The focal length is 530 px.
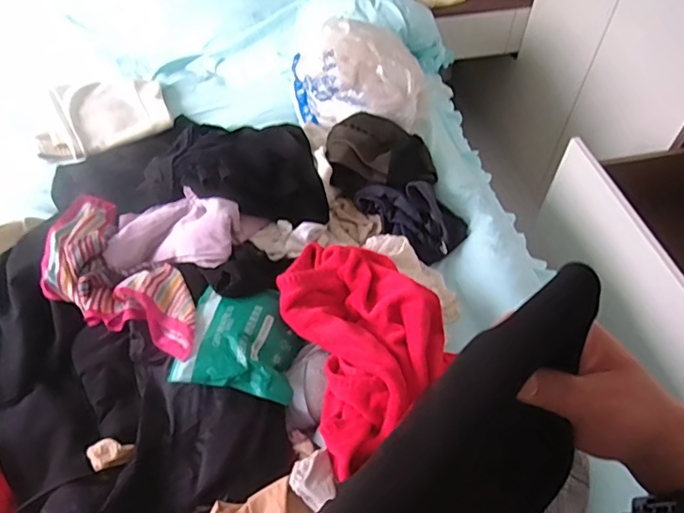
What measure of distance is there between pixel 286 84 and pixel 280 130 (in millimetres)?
275

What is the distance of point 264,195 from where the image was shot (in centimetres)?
101.5

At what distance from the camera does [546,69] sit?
1.886m

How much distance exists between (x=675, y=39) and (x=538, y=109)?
680 mm

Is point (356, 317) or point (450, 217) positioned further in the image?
point (450, 217)

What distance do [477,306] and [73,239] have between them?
0.737m

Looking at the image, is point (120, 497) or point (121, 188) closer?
point (120, 497)

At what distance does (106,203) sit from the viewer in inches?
39.56

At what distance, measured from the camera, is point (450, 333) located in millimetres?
921

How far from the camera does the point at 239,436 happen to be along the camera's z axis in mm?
748

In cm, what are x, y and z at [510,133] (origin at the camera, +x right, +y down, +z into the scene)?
(68.8, -50.0, 217.8)

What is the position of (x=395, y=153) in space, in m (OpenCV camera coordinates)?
(0.112, -0.217, 1.122)

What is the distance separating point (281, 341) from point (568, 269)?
652 mm

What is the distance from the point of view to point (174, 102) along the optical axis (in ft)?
4.408

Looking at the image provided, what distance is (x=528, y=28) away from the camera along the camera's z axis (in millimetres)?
1907

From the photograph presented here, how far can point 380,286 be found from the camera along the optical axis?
2.954ft

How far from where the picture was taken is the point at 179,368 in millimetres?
763

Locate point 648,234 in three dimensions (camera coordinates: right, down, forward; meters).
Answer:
(0.613, -0.044, 1.067)

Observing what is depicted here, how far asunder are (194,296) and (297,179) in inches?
12.22

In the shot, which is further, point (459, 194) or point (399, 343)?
point (459, 194)

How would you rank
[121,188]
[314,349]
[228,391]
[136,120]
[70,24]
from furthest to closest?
[70,24] → [136,120] → [121,188] → [314,349] → [228,391]

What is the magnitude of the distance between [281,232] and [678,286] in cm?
75.5

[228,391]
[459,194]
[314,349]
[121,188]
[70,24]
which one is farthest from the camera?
[70,24]
